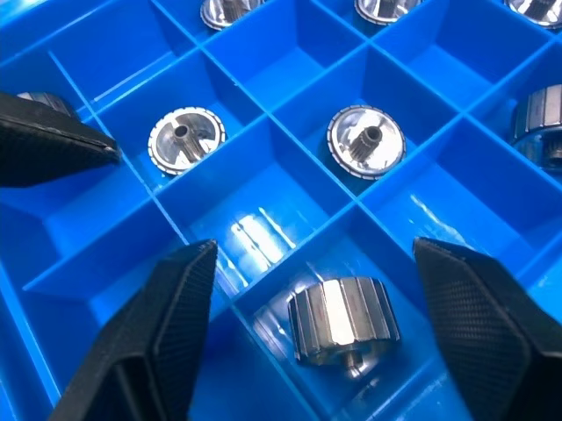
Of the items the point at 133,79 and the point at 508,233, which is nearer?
the point at 508,233

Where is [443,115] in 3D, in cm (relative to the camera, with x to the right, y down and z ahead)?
(6.5, -3.7, 13.4)

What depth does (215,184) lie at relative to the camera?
146mm

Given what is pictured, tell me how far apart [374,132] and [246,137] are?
0.175ft

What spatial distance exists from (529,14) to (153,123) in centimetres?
18.2

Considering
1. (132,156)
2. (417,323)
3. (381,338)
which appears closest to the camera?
(381,338)

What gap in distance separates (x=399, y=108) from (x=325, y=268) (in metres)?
0.078

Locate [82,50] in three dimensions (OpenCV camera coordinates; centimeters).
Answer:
(-9.6, -8.0, 17.2)

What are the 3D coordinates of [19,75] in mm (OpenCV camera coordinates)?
(-121, -63, 162)

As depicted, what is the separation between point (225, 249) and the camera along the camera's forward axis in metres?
0.150

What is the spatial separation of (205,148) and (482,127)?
0.110 metres

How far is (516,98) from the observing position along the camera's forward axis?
0.514 ft

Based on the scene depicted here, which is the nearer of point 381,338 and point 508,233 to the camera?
point 381,338

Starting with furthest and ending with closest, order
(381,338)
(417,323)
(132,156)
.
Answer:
(132,156) → (417,323) → (381,338)

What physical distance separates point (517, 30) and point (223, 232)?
0.150m

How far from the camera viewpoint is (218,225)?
15.4 cm

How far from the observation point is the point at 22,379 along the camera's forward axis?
0.101 metres

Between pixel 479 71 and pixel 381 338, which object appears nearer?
pixel 381 338

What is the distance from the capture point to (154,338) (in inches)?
2.49

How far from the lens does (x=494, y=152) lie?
0.125 m

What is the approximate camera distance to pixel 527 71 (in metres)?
0.139

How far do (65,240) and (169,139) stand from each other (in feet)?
0.221

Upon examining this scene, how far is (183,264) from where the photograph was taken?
0.270ft
